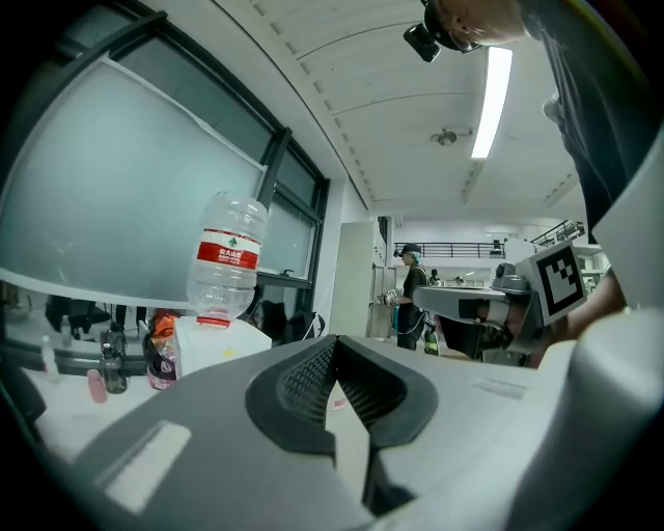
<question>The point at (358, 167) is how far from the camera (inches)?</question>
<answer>83</answer>
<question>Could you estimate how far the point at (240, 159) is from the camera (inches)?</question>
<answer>39</answer>
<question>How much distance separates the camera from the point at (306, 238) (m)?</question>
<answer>1.81</answer>
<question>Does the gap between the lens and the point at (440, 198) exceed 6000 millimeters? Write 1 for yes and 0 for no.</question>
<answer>0</answer>
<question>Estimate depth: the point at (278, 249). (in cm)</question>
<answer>142</answer>
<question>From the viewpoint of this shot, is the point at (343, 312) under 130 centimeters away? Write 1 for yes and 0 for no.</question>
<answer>0</answer>
